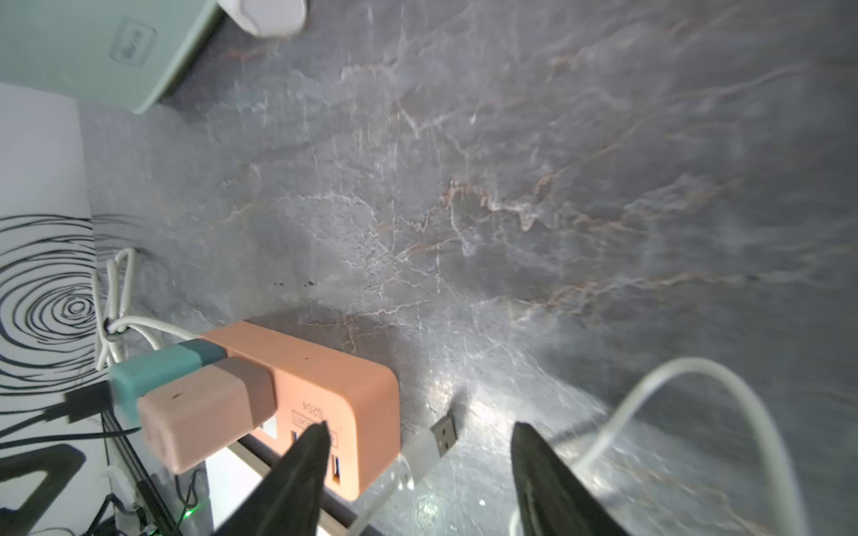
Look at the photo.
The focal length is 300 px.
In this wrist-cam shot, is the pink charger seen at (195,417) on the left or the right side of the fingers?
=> Left, judging by the image.
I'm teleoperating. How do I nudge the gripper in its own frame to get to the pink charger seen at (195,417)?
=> Go 9.9 cm left, 2.4 cm down and 2.5 cm forward.
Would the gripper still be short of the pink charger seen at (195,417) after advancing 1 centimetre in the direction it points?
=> yes
